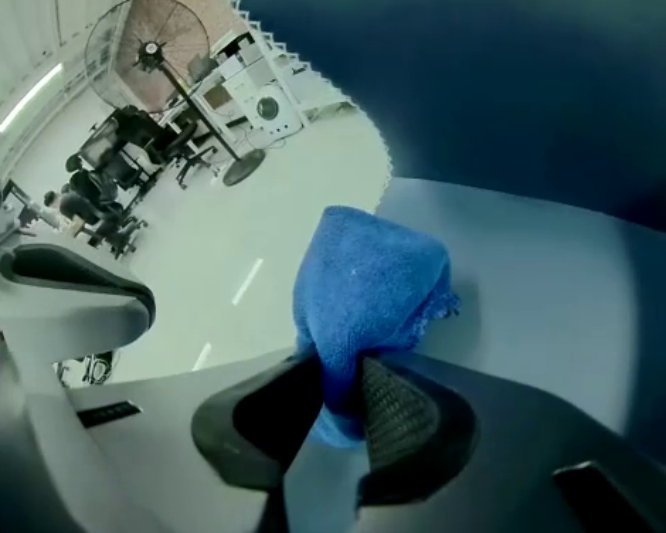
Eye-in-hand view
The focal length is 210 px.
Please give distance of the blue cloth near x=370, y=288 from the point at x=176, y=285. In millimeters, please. ~1461 mm
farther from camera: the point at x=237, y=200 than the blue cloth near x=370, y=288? yep
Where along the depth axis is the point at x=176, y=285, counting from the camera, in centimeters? ~117.3 cm
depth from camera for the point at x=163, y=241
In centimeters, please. ~159.2 cm
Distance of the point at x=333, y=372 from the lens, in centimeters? ~9.8 cm
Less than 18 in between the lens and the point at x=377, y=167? nope
